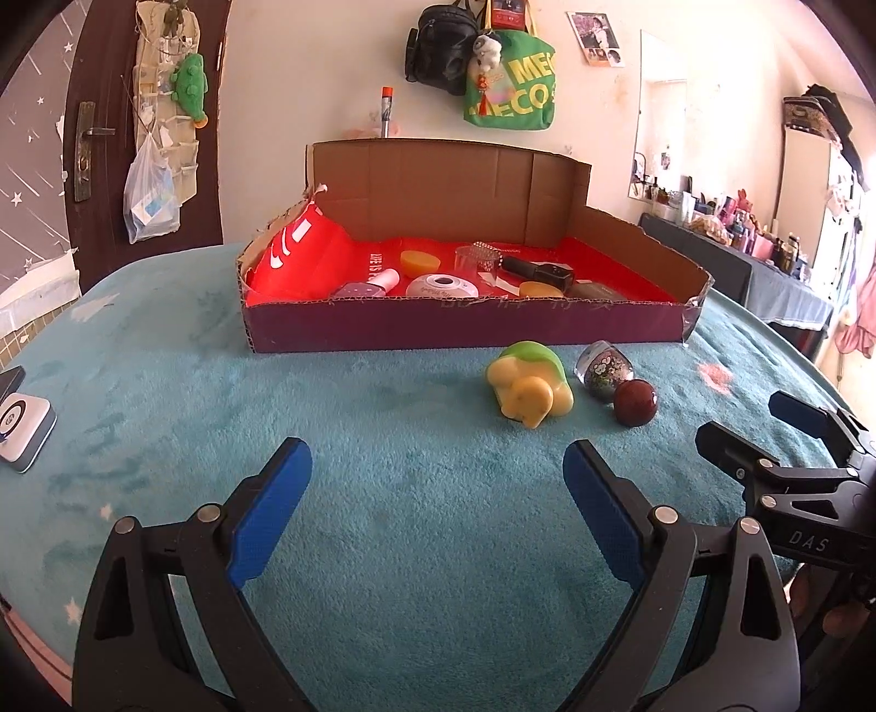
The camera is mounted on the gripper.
Give your best guess for how wide the green toy near [527, 377] is.
[A] 6.2 centimetres
[B] 3.6 centimetres
Answer:
[B] 3.6 centimetres
Tell which is farther away: the teal blanket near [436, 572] or the green toy near [527, 377].
[A] the green toy
[B] the teal blanket
Answer:
[A] the green toy
How far is it from the teal blanket near [436, 572] over to the green toy near [527, 377]?
[A] 9.6 centimetres
[B] 5.5 centimetres
Answer:
[A] 9.6 centimetres
